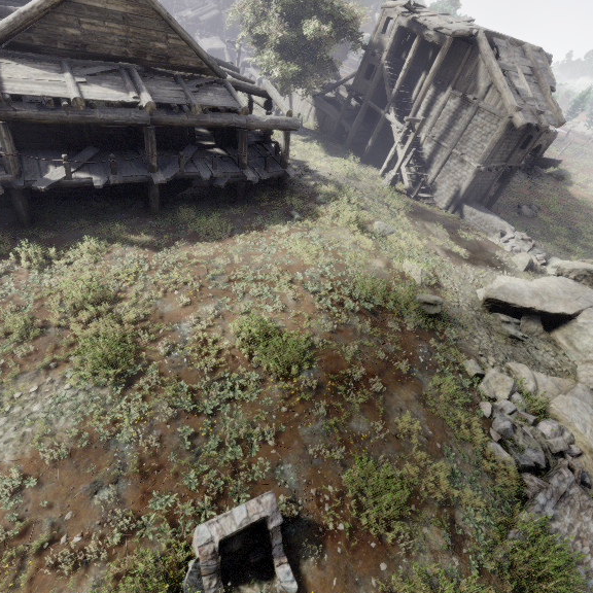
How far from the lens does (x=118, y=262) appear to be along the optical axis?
11495 mm

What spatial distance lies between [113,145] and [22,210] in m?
4.55

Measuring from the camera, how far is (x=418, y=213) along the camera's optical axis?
21.3 meters

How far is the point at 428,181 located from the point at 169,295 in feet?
68.9

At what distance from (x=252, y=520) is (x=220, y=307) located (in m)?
6.47

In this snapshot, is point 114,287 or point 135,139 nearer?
point 114,287

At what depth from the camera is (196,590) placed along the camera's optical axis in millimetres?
5089

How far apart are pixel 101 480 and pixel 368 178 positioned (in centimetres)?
2226

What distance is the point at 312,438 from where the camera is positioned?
24.8 ft

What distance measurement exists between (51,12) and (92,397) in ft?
42.0

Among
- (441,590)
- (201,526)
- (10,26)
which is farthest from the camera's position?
(10,26)

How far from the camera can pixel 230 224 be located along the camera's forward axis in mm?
14602

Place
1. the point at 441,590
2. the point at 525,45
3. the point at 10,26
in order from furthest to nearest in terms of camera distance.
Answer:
the point at 525,45, the point at 10,26, the point at 441,590

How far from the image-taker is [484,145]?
2073 centimetres

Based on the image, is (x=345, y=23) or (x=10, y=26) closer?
(x=10, y=26)

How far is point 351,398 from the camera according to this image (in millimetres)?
8349

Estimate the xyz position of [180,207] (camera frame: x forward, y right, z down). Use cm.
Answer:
(1499, -539, -414)

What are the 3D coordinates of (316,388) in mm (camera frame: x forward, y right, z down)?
(8687, 507, 2392)

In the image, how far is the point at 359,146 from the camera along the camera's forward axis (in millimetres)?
31287

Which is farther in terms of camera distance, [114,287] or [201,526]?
[114,287]

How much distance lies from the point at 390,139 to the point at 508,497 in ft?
83.4

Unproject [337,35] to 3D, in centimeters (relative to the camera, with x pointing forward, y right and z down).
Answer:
(2235, 278, -1807)

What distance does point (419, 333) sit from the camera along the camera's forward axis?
1142 centimetres
